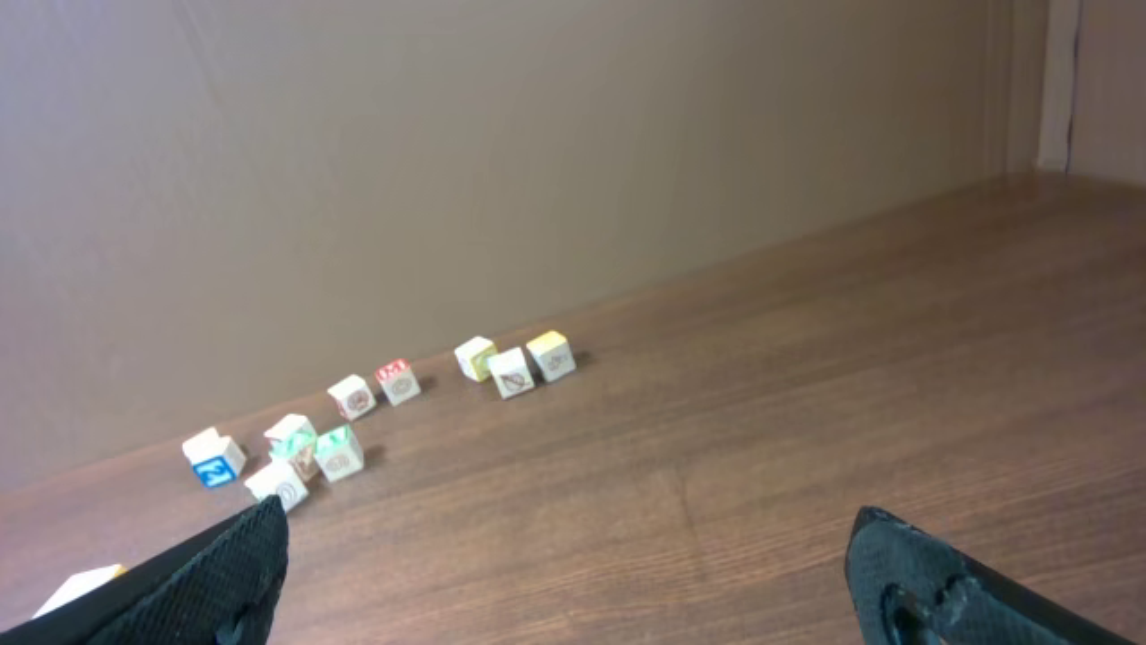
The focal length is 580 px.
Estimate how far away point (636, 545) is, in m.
0.33
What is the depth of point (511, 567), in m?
0.34
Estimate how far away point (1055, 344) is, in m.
0.38
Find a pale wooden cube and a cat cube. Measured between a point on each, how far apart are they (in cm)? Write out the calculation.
Pale wooden cube: at (341, 450), depth ≈ 47.1 cm
Cat cube: at (550, 352), depth ≈ 51.6 cm
Difference across the image ≈ 18.6 cm
Depth difference = 51.6 − 47.1 = 4.5 cm
Straight-line distance = √(difference across the image² + depth difference²) = √(18.6² + 4.5²) = 19.1 cm
